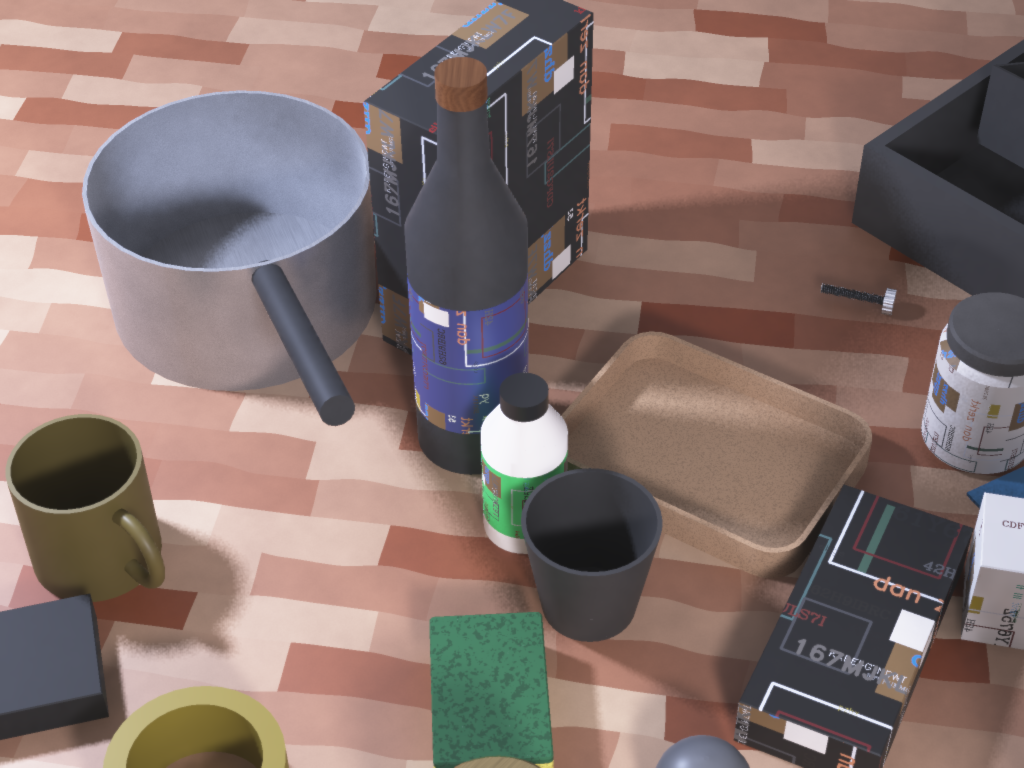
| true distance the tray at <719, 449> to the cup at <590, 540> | 0.4ft |
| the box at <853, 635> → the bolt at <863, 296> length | 1.1ft |
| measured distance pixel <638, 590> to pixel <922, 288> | 1.3ft |
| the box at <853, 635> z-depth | 3.6ft |
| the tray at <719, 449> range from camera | 4.1ft |
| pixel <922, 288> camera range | 4.5ft |
